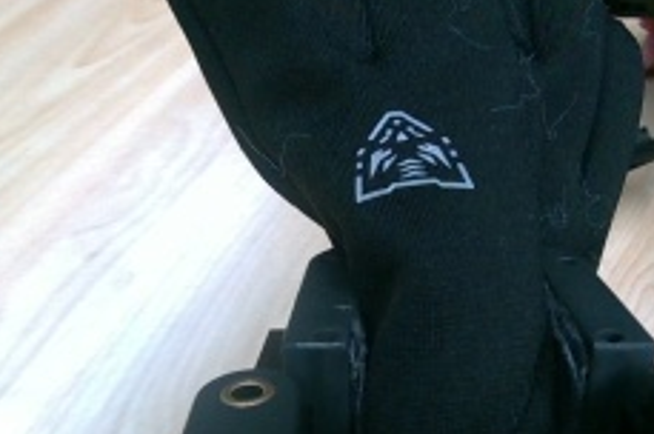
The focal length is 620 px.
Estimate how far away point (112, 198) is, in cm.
27.9
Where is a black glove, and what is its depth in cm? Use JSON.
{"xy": [426, 124], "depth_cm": 10.0}
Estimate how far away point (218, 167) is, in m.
0.295
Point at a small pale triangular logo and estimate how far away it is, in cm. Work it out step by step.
Position in the image: (412, 161)
Edges: (358, 159), (452, 147)
Apparent size = √((452 − 358)² + (159 − 147)²) = 95 px
True size ≈ 1.5 cm
Depth = focal length × true size ÷ apparent size = 620 × 1.5 ÷ 95 = 9.8 cm
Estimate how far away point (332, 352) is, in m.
0.084
